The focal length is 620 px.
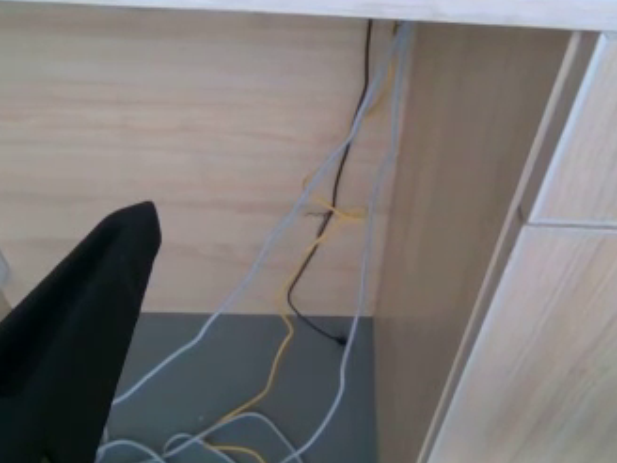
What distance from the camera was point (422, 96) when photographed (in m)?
0.77

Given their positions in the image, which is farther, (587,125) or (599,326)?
(599,326)

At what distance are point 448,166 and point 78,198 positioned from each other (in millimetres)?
757

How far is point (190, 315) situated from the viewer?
1.37 metres

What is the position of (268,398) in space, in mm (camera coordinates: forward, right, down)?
(1237, -76, 333)

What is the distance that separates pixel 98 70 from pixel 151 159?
17.2 cm

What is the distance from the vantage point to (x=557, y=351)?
502mm

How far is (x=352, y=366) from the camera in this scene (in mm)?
1270

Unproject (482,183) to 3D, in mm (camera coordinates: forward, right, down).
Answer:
(492, 142, -38)

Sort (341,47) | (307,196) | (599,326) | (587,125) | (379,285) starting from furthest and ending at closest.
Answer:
(379,285)
(307,196)
(341,47)
(599,326)
(587,125)

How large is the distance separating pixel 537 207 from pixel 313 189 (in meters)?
0.71

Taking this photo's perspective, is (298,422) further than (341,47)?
Yes

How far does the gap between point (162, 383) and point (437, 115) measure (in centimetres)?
85.5

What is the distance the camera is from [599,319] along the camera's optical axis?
465mm

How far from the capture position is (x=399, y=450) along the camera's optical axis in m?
0.85

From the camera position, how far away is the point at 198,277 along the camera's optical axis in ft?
4.21

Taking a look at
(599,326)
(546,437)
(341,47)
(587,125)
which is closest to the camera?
(587,125)

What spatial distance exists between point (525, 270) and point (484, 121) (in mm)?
129

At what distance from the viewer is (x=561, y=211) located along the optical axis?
0.39 m

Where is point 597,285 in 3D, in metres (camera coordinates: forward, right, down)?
(0.436, 0.212, 0.039)

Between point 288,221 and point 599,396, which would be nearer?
point 599,396

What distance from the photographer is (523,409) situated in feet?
1.89

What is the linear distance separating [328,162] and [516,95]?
636 millimetres
